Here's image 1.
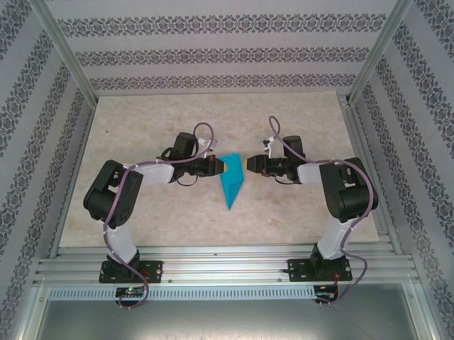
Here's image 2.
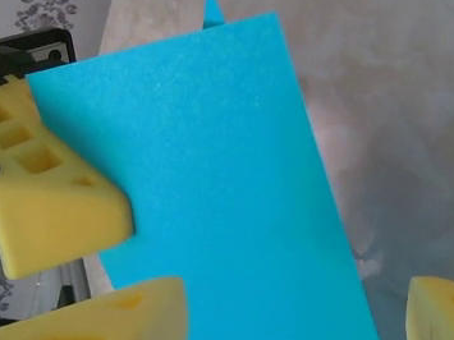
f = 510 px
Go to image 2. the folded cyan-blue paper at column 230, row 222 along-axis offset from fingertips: 2.8 cm
